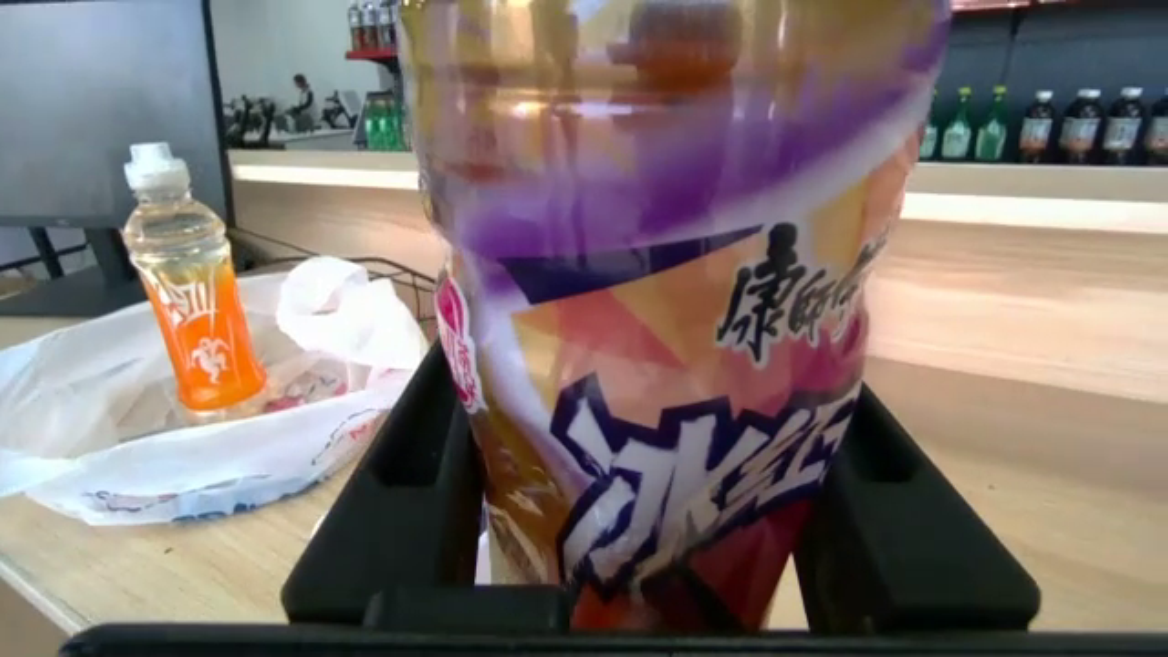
What is the length of the orange bottle at its widest or tallest, whichever is longer? No need to be exact. Spell it out.
=> twenty-one centimetres
From the camera's point of view, which is nearer: the bag at (106, 457) or the orange bottle?
=> the bag
At what distance from the camera does the label at (1121, 135) appear? No need to be exact. Spell it out.
=> one hundred thirty-eight centimetres
